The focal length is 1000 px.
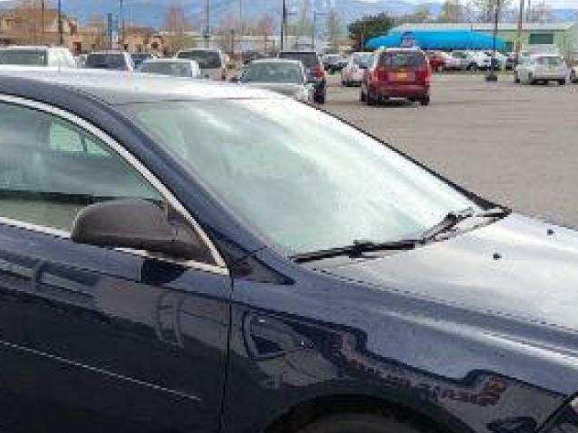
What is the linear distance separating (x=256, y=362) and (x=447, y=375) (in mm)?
553

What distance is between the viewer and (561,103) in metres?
32.0

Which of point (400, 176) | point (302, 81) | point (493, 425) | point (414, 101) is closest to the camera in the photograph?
point (493, 425)

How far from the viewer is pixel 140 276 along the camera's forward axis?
9.75 ft

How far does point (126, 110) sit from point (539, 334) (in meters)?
1.56

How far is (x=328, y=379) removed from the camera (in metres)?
2.65

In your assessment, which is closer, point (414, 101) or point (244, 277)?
point (244, 277)

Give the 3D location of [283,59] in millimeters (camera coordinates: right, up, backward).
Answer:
(-157, 3840, -25021)

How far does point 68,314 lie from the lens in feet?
10.1

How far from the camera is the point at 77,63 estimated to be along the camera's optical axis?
25931 mm

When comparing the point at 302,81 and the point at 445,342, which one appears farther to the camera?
the point at 302,81

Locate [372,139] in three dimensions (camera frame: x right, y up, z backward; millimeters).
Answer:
(351, 323, -4319)

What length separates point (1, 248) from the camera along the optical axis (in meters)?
3.26

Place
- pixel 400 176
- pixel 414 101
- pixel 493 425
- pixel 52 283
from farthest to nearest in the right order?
pixel 414 101
pixel 400 176
pixel 52 283
pixel 493 425

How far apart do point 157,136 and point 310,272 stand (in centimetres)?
76

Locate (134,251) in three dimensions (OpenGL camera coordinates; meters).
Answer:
(-0.47, -0.11, -3.02)

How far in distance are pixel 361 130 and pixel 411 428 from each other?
2.08 m

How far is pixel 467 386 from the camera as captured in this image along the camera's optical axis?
249cm

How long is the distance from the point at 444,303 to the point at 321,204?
799mm

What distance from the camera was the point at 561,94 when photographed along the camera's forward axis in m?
38.3

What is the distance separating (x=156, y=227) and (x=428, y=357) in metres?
0.88

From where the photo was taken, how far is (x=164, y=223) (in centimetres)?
292

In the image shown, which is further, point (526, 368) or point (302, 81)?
point (302, 81)
